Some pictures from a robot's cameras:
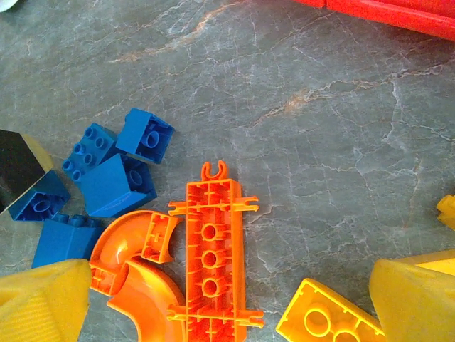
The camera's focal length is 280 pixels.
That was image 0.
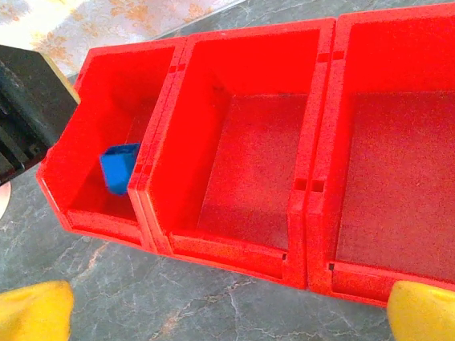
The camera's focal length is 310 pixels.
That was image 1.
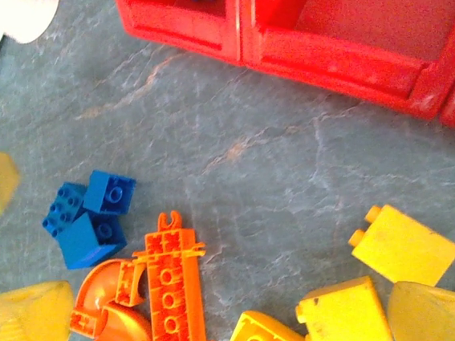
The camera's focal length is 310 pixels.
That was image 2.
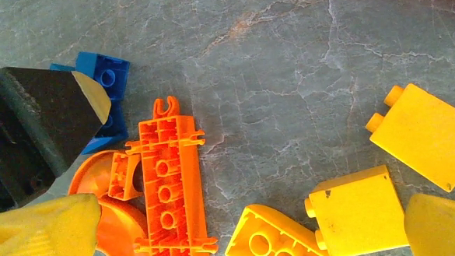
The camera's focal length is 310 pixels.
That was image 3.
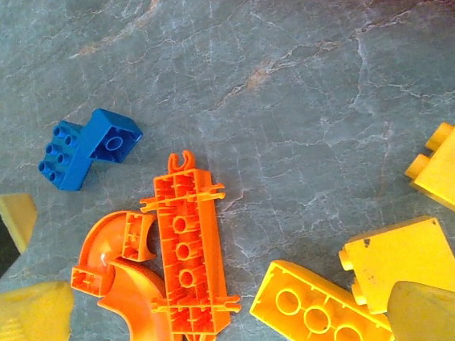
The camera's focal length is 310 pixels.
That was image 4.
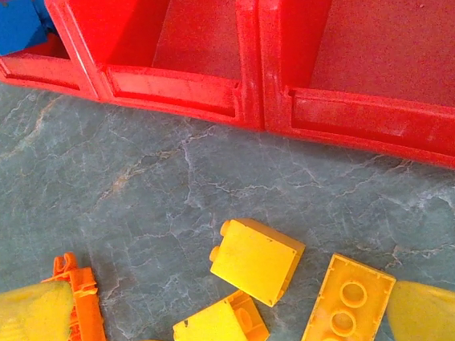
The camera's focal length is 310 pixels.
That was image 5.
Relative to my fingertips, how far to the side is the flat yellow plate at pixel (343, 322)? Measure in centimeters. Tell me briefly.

About 6 centimeters to the right.

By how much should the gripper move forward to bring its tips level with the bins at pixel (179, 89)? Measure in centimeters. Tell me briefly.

Close to 12 centimeters.

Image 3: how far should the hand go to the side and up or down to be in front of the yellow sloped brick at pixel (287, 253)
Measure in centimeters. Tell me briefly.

2 centimeters to the right and 8 centimeters down, then it's aligned.

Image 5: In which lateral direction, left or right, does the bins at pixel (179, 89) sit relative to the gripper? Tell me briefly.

I'm going with left.

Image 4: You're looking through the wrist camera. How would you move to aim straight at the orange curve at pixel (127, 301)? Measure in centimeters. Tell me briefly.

Move 7 centimeters to the left and 10 centimeters down.

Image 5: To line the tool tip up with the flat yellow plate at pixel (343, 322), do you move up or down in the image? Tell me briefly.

I'd say down.

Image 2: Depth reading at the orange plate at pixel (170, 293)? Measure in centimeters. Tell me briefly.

22 centimeters or so.

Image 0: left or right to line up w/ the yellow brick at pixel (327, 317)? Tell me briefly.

Should be right.

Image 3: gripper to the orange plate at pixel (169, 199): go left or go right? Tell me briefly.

Left!

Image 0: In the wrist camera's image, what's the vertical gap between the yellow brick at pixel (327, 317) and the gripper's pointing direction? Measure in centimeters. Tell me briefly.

6 centimeters down in the tool frame.

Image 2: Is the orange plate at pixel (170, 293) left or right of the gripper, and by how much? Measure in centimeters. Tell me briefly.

Estimate: 4 centimeters to the left.

